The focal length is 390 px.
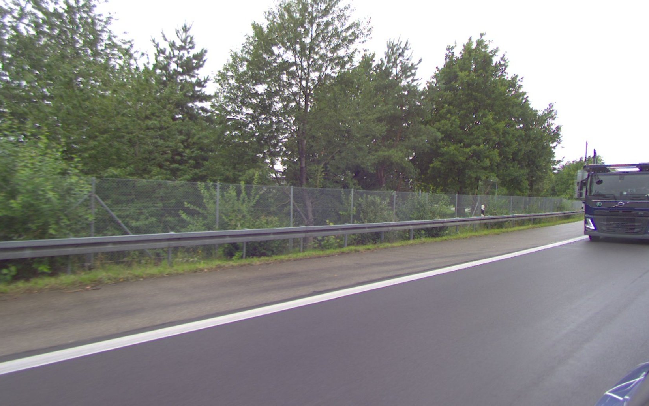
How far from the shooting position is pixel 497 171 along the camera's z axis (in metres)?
29.1

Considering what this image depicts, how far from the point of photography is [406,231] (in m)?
16.7

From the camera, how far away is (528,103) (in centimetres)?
3076

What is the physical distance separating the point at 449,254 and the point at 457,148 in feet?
59.3

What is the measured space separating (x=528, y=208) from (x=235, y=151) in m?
21.3

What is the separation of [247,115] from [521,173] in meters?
25.0

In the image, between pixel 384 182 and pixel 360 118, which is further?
pixel 384 182

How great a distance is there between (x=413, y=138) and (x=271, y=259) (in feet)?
41.7

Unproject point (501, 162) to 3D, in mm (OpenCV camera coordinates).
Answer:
(13224, -2942, 30188)

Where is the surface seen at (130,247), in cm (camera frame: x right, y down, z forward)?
(-394, 88, 777)

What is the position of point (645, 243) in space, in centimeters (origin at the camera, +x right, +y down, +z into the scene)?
(1168, 140, 1499)

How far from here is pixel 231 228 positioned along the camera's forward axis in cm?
1068

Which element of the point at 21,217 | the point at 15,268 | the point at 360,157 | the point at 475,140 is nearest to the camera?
the point at 15,268

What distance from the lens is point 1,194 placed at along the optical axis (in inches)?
273

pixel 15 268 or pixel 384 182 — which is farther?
pixel 384 182

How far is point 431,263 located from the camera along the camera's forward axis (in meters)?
9.70

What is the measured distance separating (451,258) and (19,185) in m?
9.79

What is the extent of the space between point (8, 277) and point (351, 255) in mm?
7625

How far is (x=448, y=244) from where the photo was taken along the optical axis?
559 inches

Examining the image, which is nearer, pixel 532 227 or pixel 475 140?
pixel 532 227

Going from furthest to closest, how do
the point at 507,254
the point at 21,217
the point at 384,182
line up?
the point at 384,182 → the point at 507,254 → the point at 21,217

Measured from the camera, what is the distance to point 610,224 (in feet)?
52.0

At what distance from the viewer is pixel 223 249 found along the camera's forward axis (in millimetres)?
10338
